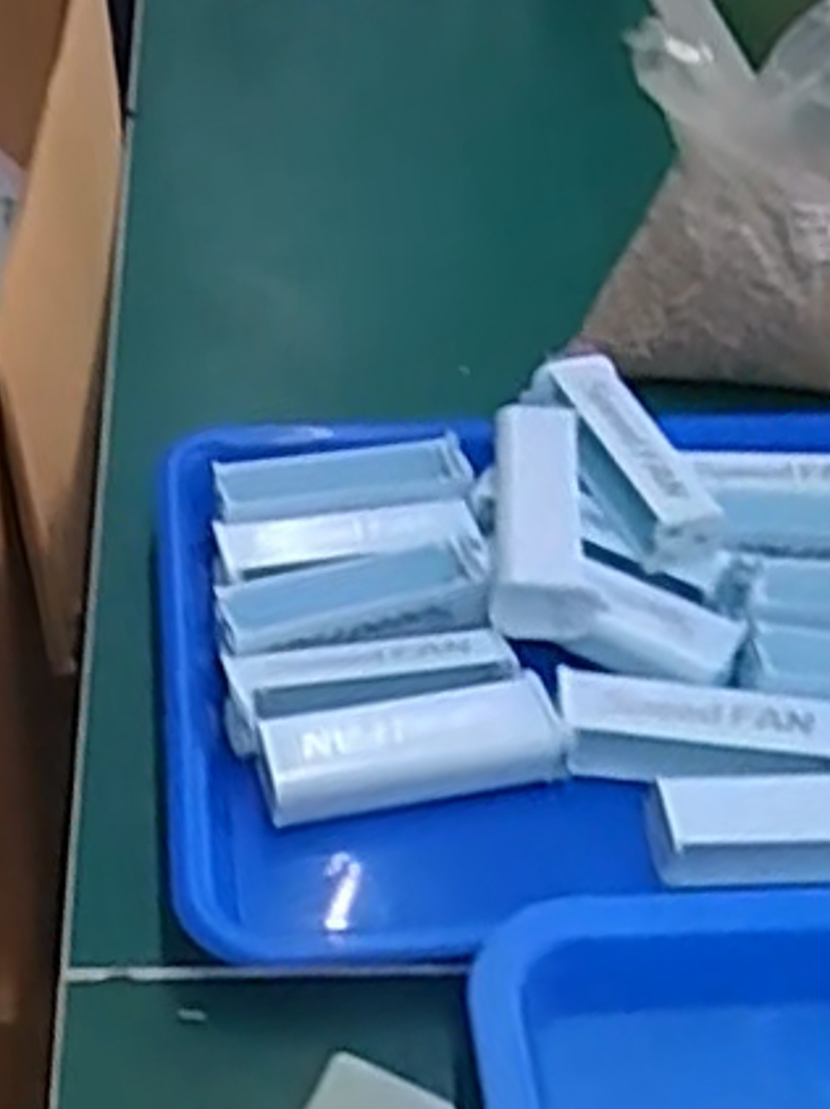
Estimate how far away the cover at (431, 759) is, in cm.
51.6
